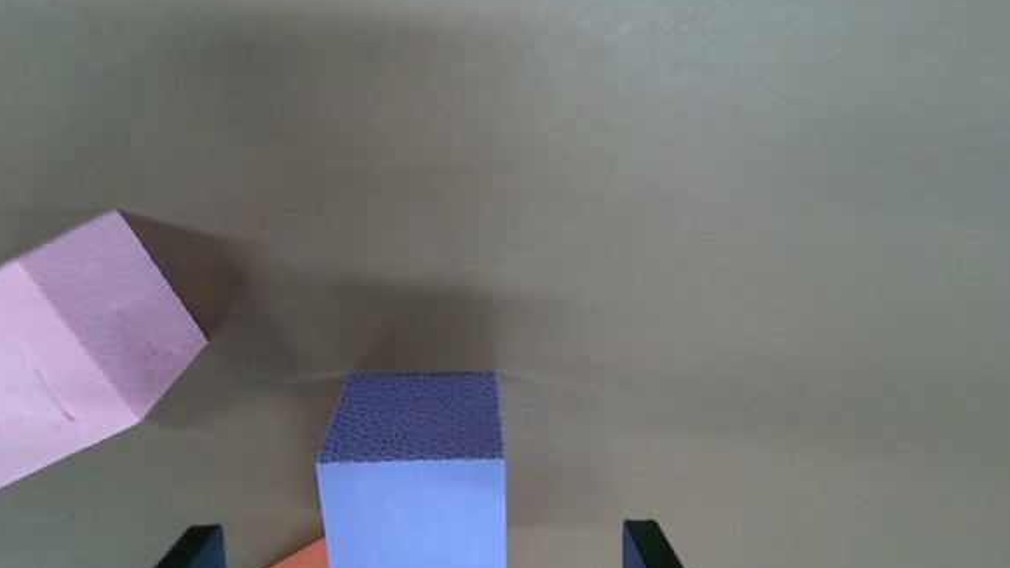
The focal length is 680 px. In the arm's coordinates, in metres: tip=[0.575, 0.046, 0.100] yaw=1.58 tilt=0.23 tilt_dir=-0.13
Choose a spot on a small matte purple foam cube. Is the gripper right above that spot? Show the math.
Small matte purple foam cube: at (413, 481)
Where the gripper would land: (446, 351)
Offset right in the picture ≈ -0.008 m
Offset up in the picture ≈ -0.020 m
Picture right, in the arm's axes = (cos(yaw), sin(yaw)) = (cos(1.58), sin(1.58)) = (-0.009, 1.000)
Picture up, in the arm's axes = (-sin(yaw), cos(yaw)) = (-1.000, -0.009)
Move = offset right × picture right + offset up × picture up = -0.008 × (-0.009, 1.000) + (-0.020) × (-1.000, -0.009) = (0.020, -0.008) m
Target = tip + move = (0.575, 0.046) + (0.020, -0.008) = (0.595, 0.038) m
Distance to move = √(0.020² + (-0.008)²) = 0.022 m
Lined up (within 0.02 m)? 0.022 ≥ 0.02, so no
